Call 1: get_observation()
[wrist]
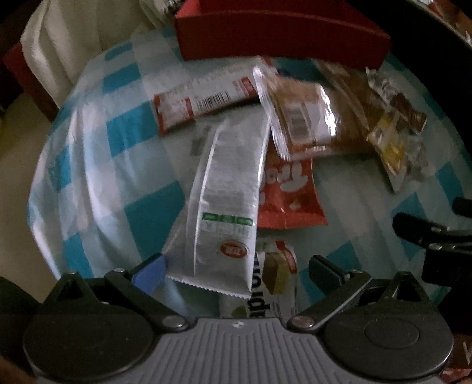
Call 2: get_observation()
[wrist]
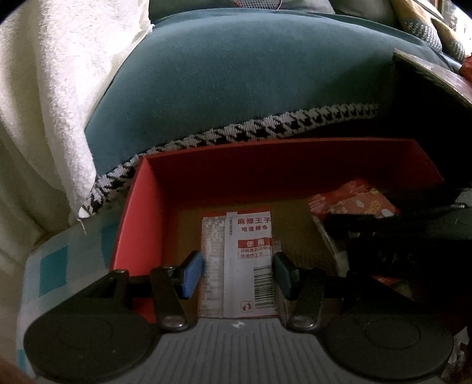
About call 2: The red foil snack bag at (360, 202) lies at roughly 170 mm from the camera.
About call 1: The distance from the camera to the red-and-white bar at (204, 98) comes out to 197 mm.
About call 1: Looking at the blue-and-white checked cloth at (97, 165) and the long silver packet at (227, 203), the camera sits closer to the long silver packet.
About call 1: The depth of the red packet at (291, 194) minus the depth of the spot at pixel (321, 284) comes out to 51 mm.
